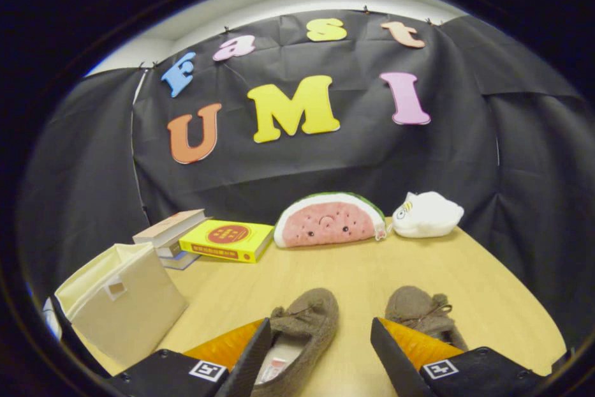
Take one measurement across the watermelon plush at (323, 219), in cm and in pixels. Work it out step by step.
Physical size ~ 28.4 cm
Edges: (277, 224), (379, 215)
Size in pixels = sqrt((379 - 277)**2 + (224 - 215)**2) = 102 px
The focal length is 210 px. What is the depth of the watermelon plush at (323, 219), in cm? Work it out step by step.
Distance from the camera = focal length * physical size / size in pixels = 210 * 28.4 / 102 = 58.5 cm
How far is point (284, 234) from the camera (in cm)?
55.9
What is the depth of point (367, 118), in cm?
69.4
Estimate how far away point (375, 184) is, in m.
0.81
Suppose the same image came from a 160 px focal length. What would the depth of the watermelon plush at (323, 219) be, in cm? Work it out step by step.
Distance from the camera = focal length * physical size / size in pixels = 160 * 28.4 / 102 = 44.5 cm
